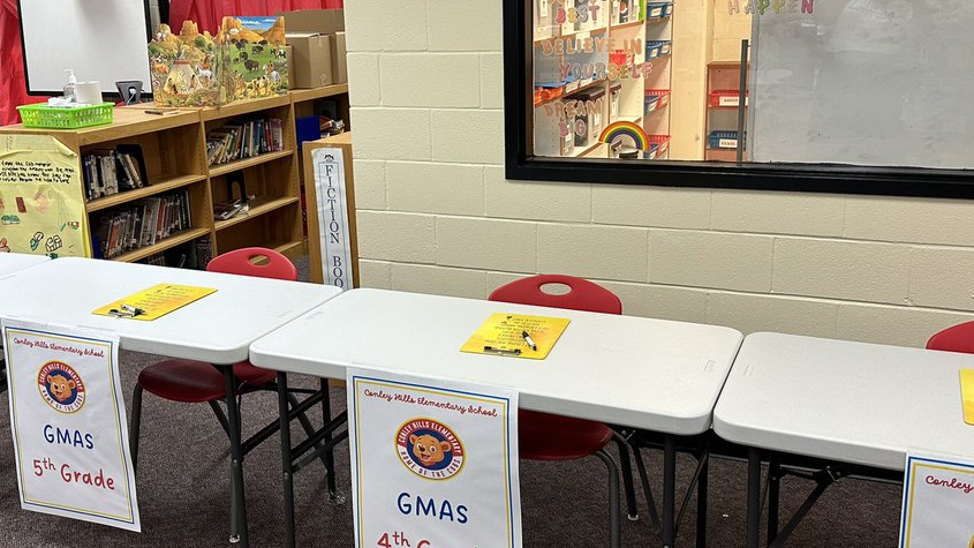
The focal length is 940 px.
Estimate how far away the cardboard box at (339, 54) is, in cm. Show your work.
Endpoints: (338, 31), (341, 85)
Real span ~ 36.1 cm
Span in pixels = sqrt((341 - 338)**2 + (85 - 31)**2) = 54 px
Distance = focal length * real span / span in pixels = 940 * 36.1 / 54 = 628.4 cm
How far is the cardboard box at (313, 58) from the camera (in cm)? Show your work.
Endpoints: (310, 33), (310, 88)
Real span ~ 34.4 cm
Span in pixels = 88 - 33 = 55 px
Distance = focal length * real span / span in pixels = 940 * 34.4 / 55 = 587.9 cm
